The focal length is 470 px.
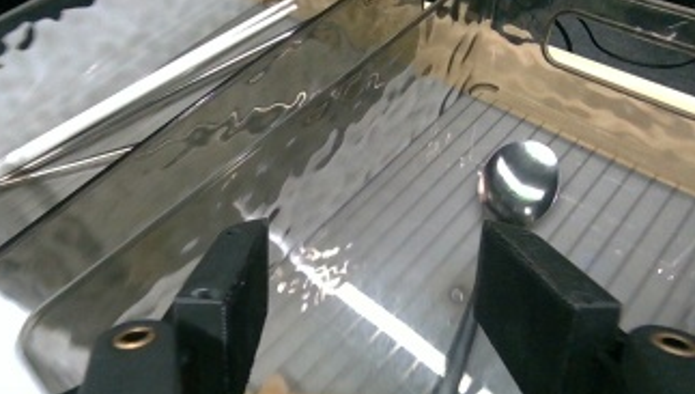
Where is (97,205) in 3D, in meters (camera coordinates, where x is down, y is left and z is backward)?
(0.003, 0.094, -0.172)

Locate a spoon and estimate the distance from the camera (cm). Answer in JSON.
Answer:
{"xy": [515, 184], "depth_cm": 22.3}

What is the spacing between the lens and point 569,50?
0.795ft

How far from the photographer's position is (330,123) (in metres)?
0.200

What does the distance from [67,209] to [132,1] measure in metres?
0.191

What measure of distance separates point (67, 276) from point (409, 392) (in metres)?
0.143

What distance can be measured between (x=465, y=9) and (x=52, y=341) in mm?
226

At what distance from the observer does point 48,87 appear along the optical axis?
28.3cm

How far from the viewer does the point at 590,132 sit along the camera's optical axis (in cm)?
25.3

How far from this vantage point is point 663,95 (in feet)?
0.735

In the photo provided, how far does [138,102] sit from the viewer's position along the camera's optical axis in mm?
310

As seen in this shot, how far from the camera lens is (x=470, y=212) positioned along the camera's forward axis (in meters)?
0.235

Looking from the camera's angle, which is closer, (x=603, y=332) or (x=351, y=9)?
(x=603, y=332)

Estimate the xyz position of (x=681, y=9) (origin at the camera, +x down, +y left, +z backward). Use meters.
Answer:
(-0.076, -0.135, -0.198)

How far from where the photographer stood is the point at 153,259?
160mm

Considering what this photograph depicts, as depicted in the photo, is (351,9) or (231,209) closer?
(231,209)

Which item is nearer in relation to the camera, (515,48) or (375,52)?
(375,52)

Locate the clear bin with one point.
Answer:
(627, 35)

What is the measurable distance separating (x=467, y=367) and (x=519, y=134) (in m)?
0.135
